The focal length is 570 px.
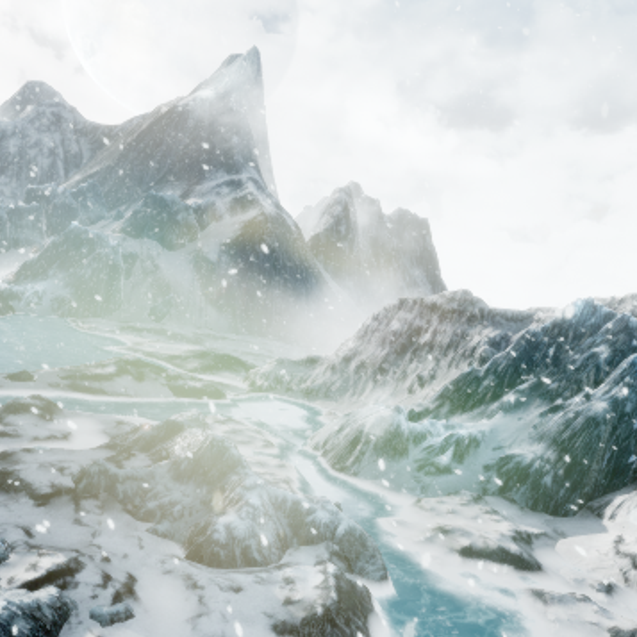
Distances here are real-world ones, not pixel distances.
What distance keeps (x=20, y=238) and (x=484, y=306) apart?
4047 cm

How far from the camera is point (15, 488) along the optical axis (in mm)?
8431

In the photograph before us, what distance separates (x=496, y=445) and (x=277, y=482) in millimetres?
5992

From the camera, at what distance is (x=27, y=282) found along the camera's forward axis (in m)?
35.7

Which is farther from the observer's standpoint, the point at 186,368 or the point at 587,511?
the point at 186,368

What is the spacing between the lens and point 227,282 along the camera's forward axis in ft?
142

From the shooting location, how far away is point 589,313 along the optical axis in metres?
18.0

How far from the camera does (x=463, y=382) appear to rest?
17.4m

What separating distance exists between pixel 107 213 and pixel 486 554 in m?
53.6

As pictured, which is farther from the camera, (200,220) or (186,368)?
(200,220)

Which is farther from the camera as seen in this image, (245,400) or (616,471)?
(245,400)

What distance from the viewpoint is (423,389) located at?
2080 centimetres

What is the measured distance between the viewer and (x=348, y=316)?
172 ft

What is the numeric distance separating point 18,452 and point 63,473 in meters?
1.56

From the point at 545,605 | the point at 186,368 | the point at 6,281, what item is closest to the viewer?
the point at 545,605

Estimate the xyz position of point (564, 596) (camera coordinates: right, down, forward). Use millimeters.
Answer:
(3535, 3976, 8804)

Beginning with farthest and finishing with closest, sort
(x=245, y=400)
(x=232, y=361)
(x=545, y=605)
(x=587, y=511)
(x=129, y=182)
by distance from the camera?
(x=129, y=182) → (x=232, y=361) → (x=245, y=400) → (x=587, y=511) → (x=545, y=605)

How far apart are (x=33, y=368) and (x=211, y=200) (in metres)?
33.2

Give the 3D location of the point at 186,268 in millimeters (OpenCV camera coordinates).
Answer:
(-10139, -3947, 42921)

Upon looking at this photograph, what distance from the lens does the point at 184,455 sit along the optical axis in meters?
9.40

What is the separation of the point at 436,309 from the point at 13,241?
3857 cm

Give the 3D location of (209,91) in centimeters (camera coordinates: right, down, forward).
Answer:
(-1364, -2838, 6843)

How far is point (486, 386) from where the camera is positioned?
17.0 meters
